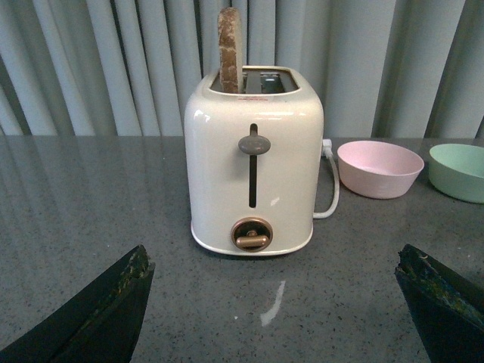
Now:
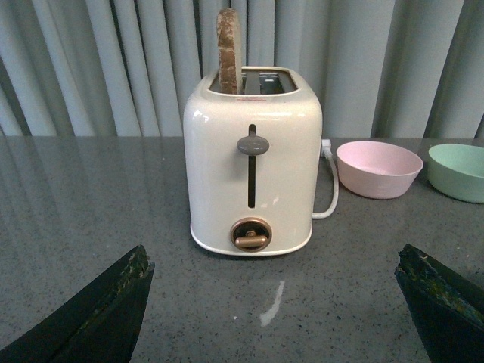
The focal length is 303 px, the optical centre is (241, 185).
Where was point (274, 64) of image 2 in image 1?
[275, 63]
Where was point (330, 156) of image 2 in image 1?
[330, 156]
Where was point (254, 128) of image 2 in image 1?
[255, 128]
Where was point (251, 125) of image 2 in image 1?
[252, 125]
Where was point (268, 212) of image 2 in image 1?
[269, 211]
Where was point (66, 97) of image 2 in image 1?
[67, 96]
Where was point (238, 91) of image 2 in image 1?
[239, 91]
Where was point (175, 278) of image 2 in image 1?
[176, 278]
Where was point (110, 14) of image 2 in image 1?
[111, 13]
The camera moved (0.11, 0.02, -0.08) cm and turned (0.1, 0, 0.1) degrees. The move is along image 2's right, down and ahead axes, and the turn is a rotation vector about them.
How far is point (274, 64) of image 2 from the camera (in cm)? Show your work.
Same point in image 1: (275, 63)
Lens distortion: small
With the camera's turn undone = (275, 63) rotated by (-0.1, 0, -0.1) degrees = (275, 64)
Disparity in x = 275 - 274 = 1 px, too small to triangulate
Estimated depth ≈ 54.8 cm
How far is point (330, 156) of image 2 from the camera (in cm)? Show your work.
Same point in image 1: (330, 156)
Lens distortion: small
With the camera's turn undone = (330, 156) rotated by (-0.1, 0, -0.1) degrees = (330, 156)
Disparity in x = 330 - 330 = 0 px, too small to triangulate
Estimated depth ≈ 51.3 cm
